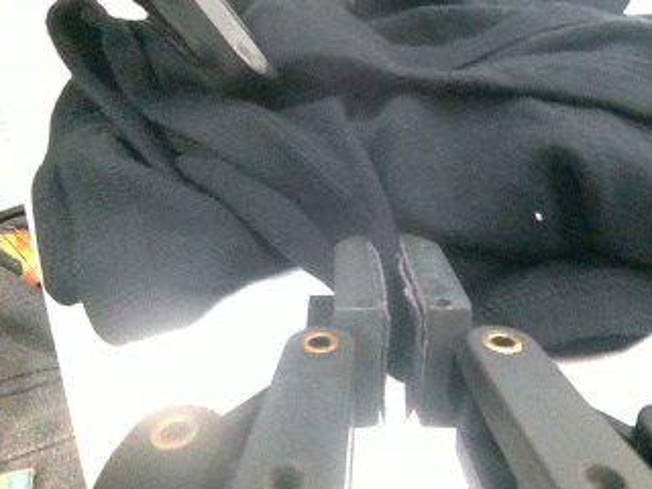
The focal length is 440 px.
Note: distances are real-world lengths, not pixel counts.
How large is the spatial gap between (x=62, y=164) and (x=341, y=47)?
0.089m

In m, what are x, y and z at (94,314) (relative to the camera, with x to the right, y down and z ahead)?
(-0.057, 0.017, 0.110)

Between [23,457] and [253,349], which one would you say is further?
[23,457]

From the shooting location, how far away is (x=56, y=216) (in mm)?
130

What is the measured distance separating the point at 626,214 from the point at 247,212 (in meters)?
0.091

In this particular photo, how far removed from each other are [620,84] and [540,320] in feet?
0.233

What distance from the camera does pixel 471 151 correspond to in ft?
0.368

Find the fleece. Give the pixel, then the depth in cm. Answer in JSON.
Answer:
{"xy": [626, 153], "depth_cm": 9.7}

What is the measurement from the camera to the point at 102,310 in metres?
0.111

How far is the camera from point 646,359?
109 mm

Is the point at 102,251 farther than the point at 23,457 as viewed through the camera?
No

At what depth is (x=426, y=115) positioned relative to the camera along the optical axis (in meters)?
0.122

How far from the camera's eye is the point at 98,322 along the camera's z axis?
0.110 m

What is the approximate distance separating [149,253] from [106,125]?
0.054 m

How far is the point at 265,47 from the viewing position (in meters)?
0.142

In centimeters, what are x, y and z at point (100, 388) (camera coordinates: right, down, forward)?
(-5.4, 3.4, 10.8)

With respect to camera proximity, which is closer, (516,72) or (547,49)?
(516,72)

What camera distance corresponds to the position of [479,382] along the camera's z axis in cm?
6.4
